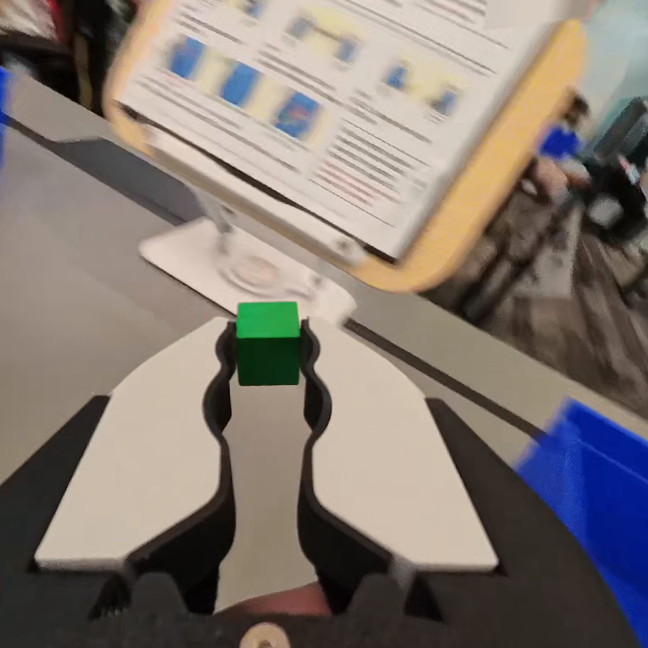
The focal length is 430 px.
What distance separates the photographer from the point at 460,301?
2604 mm

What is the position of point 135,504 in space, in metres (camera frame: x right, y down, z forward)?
(-0.031, 0.030, 0.065)

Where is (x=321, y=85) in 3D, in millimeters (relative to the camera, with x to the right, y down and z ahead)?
(-7, -188, 359)

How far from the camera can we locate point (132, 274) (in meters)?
0.420

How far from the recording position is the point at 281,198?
357 millimetres

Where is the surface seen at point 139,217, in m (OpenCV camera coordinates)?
(-0.230, -0.130, 0.512)

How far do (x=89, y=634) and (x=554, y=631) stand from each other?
5.8 cm

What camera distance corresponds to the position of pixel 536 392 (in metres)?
0.560

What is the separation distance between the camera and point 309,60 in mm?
360

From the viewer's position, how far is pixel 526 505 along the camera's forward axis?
0.074 m

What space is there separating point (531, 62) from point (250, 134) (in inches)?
8.31

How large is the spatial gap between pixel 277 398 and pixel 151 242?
24.2cm

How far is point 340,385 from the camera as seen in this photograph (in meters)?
0.098

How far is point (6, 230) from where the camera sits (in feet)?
1.287

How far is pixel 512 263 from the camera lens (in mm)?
2345
